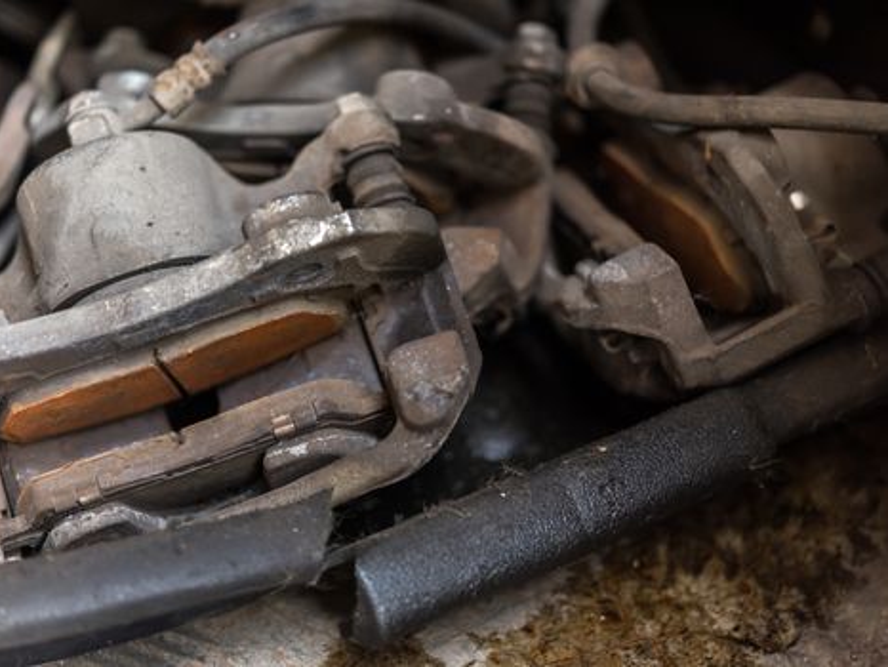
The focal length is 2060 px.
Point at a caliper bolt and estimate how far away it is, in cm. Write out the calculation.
Position in the image: (532, 75)
Endpoints: (530, 126), (536, 23)
Apparent span = sqrt((536 - 530)**2 + (126 - 23)**2) = 103 px
Actual span ~ 3.9 cm
Distance from the camera = focal length * actual span / apparent span = 2060 * 3.9 / 103 = 78.0 cm
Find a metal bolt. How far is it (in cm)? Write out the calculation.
Position in the image: (376, 178)
Endpoints: (351, 151), (403, 204)
Apparent span = sqrt((403 - 351)**2 + (204 - 151)**2) = 74 px
Actual span ~ 2.5 cm
Distance from the camera = focal length * actual span / apparent span = 2060 * 2.5 / 74 = 69.6 cm
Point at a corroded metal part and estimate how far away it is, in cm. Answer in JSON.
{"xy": [168, 372], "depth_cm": 67.0}
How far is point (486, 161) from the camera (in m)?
0.75
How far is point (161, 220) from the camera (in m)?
0.67
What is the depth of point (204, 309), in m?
0.65
